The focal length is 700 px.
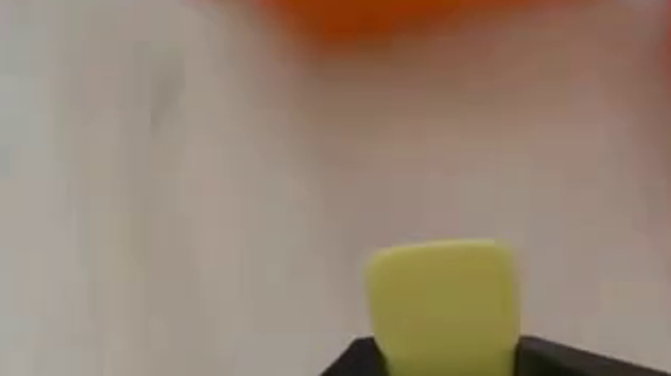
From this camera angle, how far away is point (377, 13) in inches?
10.02

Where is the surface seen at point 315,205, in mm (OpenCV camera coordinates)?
(-7, 6, 243)

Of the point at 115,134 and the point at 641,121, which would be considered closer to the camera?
the point at 641,121

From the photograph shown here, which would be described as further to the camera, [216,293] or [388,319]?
[216,293]

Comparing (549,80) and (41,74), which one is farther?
(41,74)

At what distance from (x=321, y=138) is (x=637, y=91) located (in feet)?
0.357

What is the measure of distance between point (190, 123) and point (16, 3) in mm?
104

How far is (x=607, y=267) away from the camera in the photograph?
0.212 meters

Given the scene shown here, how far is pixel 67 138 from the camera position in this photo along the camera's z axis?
278 mm

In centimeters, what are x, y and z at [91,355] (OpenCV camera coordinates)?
(-8.3, 5.8, 24.2)

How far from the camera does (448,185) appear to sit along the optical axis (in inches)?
9.21

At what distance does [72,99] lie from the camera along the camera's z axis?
28.4 centimetres

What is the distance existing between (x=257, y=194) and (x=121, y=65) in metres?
0.082

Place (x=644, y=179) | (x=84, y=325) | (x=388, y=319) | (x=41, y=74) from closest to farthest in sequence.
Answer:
1. (x=388, y=319)
2. (x=644, y=179)
3. (x=84, y=325)
4. (x=41, y=74)

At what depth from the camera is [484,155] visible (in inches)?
9.24

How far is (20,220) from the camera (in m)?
0.269

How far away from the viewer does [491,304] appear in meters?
0.098

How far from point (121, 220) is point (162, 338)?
0.048 meters

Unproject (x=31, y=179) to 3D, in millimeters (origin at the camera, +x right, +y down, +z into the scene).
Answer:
(-115, -3, 275)

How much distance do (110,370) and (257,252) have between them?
63 millimetres

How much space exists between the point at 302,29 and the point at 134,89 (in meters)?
0.070

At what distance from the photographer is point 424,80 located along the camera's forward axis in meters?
0.250

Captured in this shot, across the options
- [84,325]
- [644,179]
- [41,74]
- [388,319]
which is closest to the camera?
[388,319]
